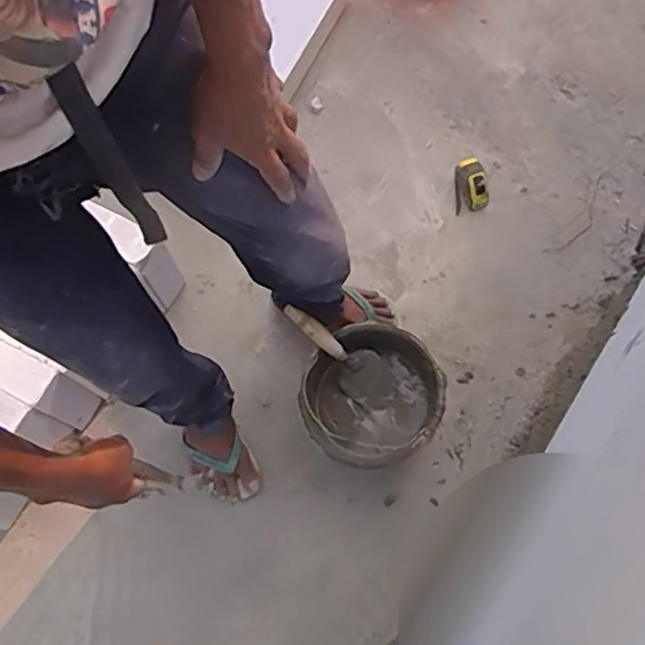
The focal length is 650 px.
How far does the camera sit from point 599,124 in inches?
54.66

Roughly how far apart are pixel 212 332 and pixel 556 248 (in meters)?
0.725

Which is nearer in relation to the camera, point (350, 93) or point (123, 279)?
point (123, 279)

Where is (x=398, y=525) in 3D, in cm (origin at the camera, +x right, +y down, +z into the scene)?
(13.6, 36.0, 112.1)

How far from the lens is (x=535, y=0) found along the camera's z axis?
1.500 meters

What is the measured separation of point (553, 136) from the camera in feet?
4.568

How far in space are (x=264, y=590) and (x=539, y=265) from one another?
825 millimetres

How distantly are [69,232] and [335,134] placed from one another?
34.72 inches

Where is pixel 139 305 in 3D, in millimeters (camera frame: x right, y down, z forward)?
(-220, -19, 790)

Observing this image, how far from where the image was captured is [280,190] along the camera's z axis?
65.4 cm

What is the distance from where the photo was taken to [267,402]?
1.262 m

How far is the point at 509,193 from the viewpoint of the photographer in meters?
1.355

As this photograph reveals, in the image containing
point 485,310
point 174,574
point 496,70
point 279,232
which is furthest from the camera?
point 496,70

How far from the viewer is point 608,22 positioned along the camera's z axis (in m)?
1.457

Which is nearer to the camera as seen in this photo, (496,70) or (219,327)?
(219,327)

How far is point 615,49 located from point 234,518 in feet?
4.175

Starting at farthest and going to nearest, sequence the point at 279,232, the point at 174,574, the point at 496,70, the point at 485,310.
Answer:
1. the point at 496,70
2. the point at 485,310
3. the point at 174,574
4. the point at 279,232

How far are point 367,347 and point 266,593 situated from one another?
0.480 m

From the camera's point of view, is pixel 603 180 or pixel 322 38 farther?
pixel 322 38

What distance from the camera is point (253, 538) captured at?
116.9 centimetres

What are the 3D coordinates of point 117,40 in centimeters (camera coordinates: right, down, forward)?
(-14.4, -19.8, 47.0)

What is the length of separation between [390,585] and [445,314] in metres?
0.522

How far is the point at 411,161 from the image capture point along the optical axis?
4.597ft
